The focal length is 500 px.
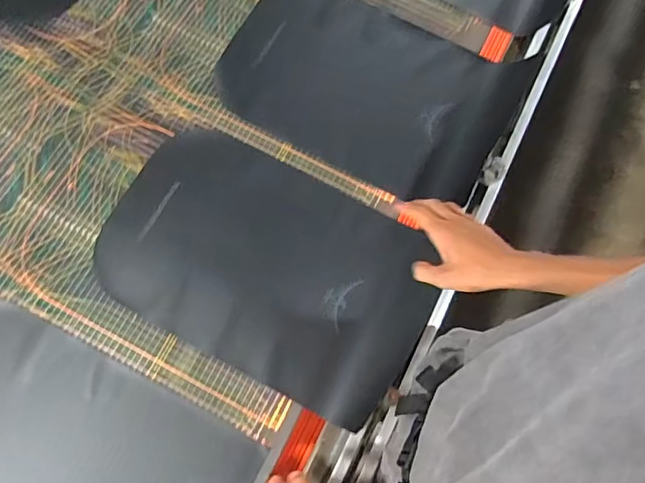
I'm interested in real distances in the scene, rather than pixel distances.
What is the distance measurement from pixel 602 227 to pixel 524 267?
1.42m

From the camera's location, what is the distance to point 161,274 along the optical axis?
0.73 metres

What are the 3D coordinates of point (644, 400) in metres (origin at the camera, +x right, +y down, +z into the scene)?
(0.170, 0.085, 0.279)

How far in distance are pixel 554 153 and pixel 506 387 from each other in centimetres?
157.8

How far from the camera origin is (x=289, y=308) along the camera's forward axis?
0.77 meters

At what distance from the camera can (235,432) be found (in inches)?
26.72

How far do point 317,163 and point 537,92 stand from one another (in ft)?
1.34

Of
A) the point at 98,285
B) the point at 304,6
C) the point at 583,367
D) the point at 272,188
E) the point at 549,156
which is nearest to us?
the point at 583,367

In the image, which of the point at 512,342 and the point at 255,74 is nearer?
the point at 512,342

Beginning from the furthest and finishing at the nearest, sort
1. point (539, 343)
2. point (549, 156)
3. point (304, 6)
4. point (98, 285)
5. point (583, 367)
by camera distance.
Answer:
1. point (549, 156)
2. point (304, 6)
3. point (98, 285)
4. point (539, 343)
5. point (583, 367)

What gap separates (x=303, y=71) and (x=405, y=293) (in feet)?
1.40

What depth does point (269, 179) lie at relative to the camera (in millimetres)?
806

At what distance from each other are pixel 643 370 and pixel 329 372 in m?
0.50

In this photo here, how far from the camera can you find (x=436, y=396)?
49.6cm

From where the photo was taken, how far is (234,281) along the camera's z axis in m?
0.77

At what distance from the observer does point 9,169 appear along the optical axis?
745 millimetres

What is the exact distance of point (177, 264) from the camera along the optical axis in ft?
2.45

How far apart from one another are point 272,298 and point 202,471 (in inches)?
10.29

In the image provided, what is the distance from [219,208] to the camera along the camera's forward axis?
78.3cm

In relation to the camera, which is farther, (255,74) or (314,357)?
(255,74)

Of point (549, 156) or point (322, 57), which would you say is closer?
point (322, 57)

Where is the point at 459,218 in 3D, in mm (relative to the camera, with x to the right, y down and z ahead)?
(161, -27, 609)

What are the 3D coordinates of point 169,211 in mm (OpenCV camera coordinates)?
(-236, -47, 760)
